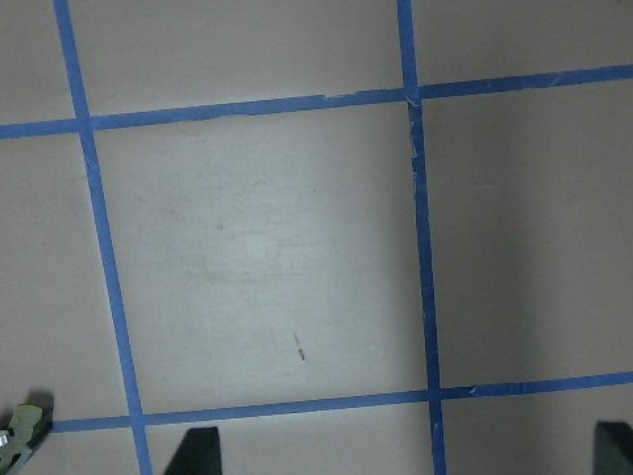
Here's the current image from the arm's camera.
Question: For this image, determine the depth of the spot at (479,113).
A: 130.3 cm
B: 43.7 cm
C: 75.5 cm
D: 25.4 cm
Answer: B: 43.7 cm

Question: From the camera, how far is the spot at (483,457)?
A: 90.8 cm
B: 50.3 cm
Answer: B: 50.3 cm

Question: the depth at the spot at (355,319)?
A: 29.1 cm
B: 17.6 cm
C: 48.1 cm
D: 79.5 cm
Answer: C: 48.1 cm

Question: The spot at (628,86) — depth?
A: 42.6 cm
B: 27.2 cm
C: 104.6 cm
D: 66.7 cm
Answer: A: 42.6 cm

Question: Say the depth of the spot at (506,187).
A: 44.9 cm
B: 21.9 cm
C: 92.0 cm
D: 188.5 cm
Answer: A: 44.9 cm

Question: How far away does the spot at (623,338) sit from the point where this was shot?
A: 47.2 cm
B: 25.7 cm
C: 14.0 cm
D: 7.6 cm
Answer: A: 47.2 cm

